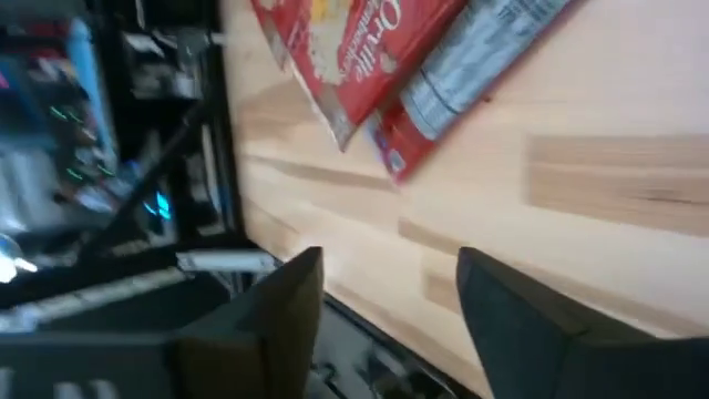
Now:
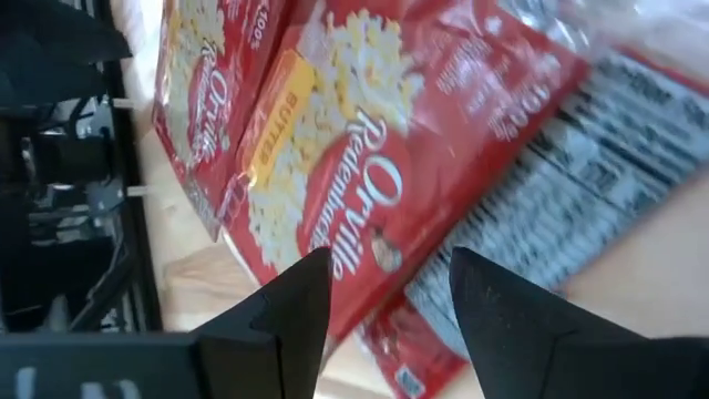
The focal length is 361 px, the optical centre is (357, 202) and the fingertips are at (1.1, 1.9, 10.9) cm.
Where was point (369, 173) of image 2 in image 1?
[383, 7]
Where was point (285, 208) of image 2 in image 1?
[332, 36]
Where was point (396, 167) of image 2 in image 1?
[397, 3]
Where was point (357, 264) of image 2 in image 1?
[371, 71]
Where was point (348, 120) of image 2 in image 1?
out of view
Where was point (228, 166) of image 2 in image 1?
[298, 4]
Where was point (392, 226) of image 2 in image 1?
[393, 43]
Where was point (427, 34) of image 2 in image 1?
out of view
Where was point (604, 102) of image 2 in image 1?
out of view
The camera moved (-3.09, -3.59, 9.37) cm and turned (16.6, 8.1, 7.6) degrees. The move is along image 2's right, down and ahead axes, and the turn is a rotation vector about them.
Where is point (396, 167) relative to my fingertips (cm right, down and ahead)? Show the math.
Same point in image 1: (397, 3)
Lens distortion: small
Without the rotation = (397, 3) rotated by (-16.6, -8.1, -7.6) degrees = (327, 124)
Shift in x = 327 - 396 = -69 px
Pixels from centre = 327 - 357 = -30 px
Depth = (focal length × move right - pixels from centre × move ahead) / shift = (361 × (-3.09) - (-30) × 9.37) / (-69) = (-1115.49 - (-281.1)) / (-69) = -834.39 / (-69) = 12.1 cm
Right of the camera = (x - centre x) × depth / focal length = (396 - 357) × 12.1 / 361 = 1.3 cm
Down from the camera = (y - centre y) × depth / focal length = (167 - 202) × 12.1 / 361 = -1.2 cm
From the fingertips = (right, down, depth) - fingertips = (1.3, -1.2, 12.1) - (1.1, 1.9, 10.9) = (0.2, -3.1, 1.2) cm
Would the fingertips close on that exact spot? no
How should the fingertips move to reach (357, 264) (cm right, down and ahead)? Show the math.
Same point in image 1: (371, 71)
Lens distortion: small
Without the rotation = (371, 71) rotated by (-16.6, -8.1, -7.6) degrees = (310, 183)
Shift in y = 183 - 264 = -81 px
Pixels from centre = 183 - 202 = -19 px
Depth = (focal length × move down - pixels from centre × move ahead) / shift = (361 × (-3.59) - (-19) × 9.37) / (-81) = (-1295.99 - (-178.03)) / (-81) = -1117.96 / (-81) = 13.8 cm
Right of the camera = (x - centre x) × depth / focal length = (357 - 357) × 13.8 / 361 = 0.0 cm
Down from the camera = (y - centre y) × depth / focal length = (264 - 202) × 13.8 / 361 = 2.4 cm
From the fingertips = (right, down, depth) - fingertips = (0.0, 2.4, 13.8) - (1.1, 1.9, 10.9) = (-1.1, 0.5, 2.9) cm
Would the fingertips close on that exact spot? no
